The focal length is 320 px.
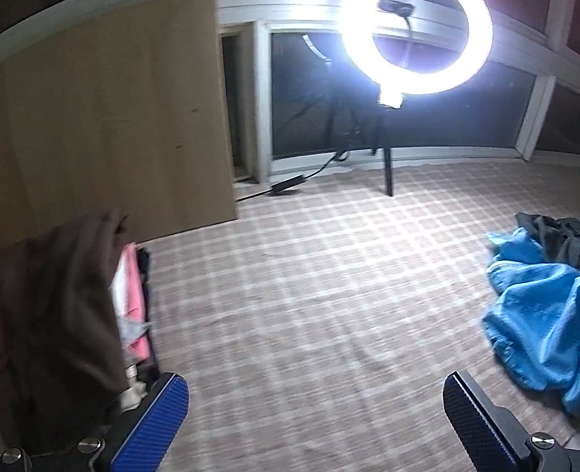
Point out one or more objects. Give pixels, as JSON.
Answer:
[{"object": "wooden panel", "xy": [97, 125]}, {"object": "tripod", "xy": [388, 169]}]

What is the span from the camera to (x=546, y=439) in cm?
4.9

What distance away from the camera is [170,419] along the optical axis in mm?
87

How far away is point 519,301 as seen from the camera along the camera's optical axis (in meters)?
0.395

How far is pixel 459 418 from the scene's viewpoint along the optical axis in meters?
0.078

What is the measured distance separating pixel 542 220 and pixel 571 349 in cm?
26.7

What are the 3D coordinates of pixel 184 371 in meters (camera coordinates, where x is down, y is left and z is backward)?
(0.163, 0.134, -0.361)

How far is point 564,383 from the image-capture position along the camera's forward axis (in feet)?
0.960

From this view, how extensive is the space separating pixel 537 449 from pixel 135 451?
104mm

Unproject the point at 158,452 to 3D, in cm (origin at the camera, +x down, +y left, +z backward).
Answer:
(6.3, 4.2, -7.4)

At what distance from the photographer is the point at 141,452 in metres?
0.067

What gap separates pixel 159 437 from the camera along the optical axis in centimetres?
7.8

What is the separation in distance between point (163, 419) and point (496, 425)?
3.82 inches

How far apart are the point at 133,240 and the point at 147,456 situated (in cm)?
56.3

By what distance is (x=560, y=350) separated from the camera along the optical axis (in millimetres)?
317
